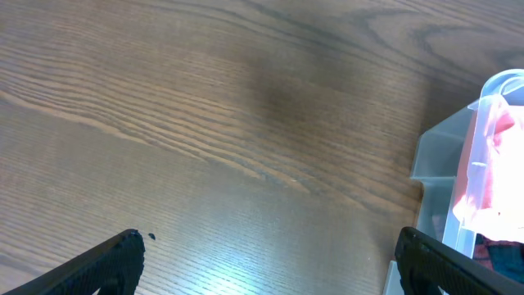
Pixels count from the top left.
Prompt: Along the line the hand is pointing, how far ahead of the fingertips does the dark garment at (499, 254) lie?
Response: 109 millimetres

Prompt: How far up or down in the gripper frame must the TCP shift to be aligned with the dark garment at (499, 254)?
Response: 127 millimetres down

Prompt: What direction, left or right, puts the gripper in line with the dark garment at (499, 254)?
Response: right

